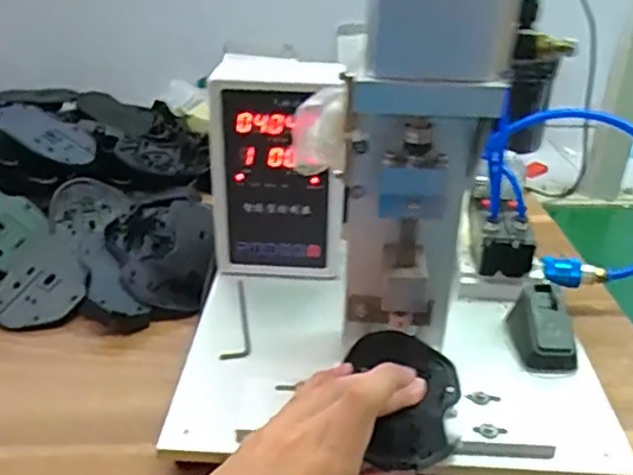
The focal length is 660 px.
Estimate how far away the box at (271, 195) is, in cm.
56.5
